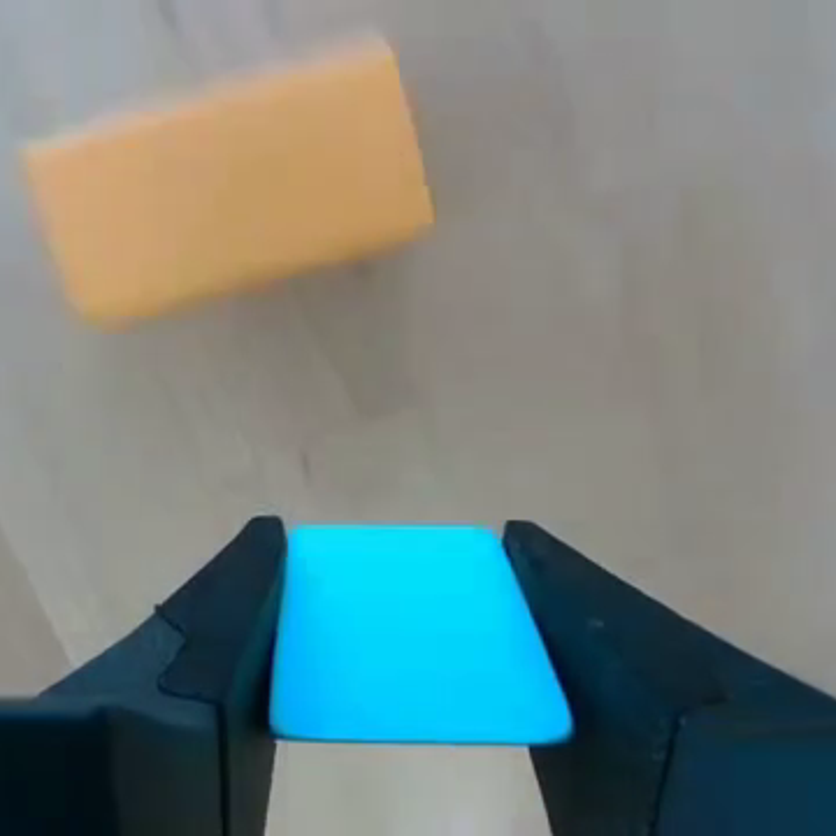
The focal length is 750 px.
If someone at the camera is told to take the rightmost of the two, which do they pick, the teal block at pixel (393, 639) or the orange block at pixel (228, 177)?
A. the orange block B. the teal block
B
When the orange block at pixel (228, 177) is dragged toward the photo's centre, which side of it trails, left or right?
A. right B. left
B
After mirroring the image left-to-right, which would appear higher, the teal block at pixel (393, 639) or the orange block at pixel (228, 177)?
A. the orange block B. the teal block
A
